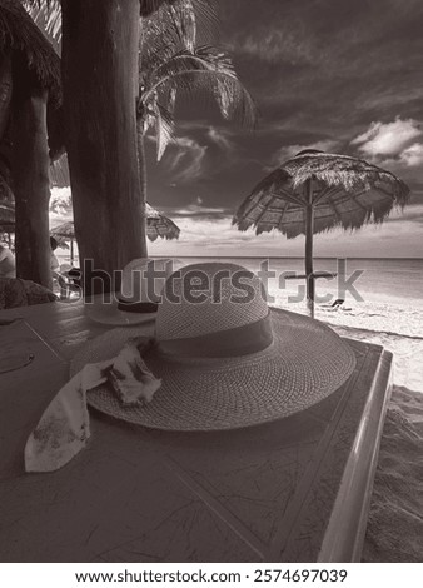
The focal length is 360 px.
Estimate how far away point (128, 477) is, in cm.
41.9
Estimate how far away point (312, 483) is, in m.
0.41
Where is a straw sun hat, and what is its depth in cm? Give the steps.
Pixel: (224, 355)
Edges: (71, 363), (352, 350)
Apparent size = sqrt((352 - 71)^2 + (363 - 350)^2) = 281 px
Physical size ≈ 40.3 cm
Distance from the camera = focal length * physical size / apparent size = 360 * 40.3 / 281 = 51.6 cm
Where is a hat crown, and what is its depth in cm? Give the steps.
Pixel: (209, 300)
Edges: (158, 314), (263, 287)
Apparent size = sqrt((263 - 158)^2 + (314 - 287)^2) = 108 px
Physical size ≈ 16.3 cm
Distance from the camera = focal length * physical size / apparent size = 360 * 16.3 / 108 = 54.3 cm
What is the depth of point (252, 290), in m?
0.55
